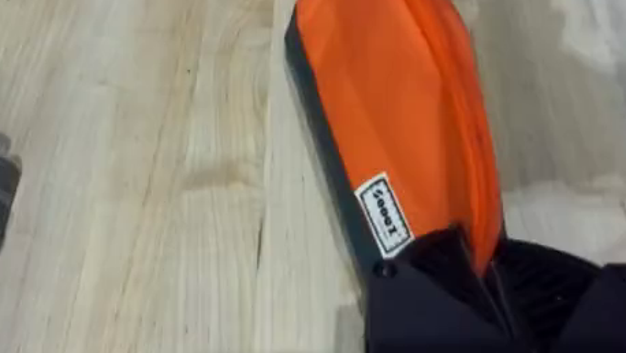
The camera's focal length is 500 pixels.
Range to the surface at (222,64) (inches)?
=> 13.0 in
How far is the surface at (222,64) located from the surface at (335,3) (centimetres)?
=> 11.6 cm
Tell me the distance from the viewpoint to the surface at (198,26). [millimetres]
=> 347 mm
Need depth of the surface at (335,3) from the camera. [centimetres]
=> 23.7 cm
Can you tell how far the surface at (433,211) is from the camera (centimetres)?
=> 19.9 cm
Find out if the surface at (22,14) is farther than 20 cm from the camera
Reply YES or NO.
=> YES
